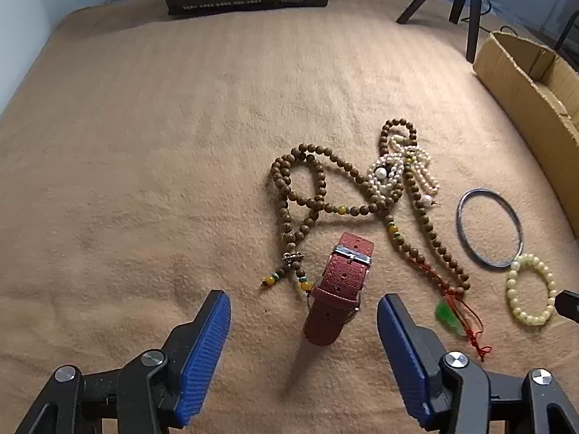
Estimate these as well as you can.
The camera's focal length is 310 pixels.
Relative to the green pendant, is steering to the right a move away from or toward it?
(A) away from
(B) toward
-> (B)
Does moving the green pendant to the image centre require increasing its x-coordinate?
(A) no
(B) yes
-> (A)
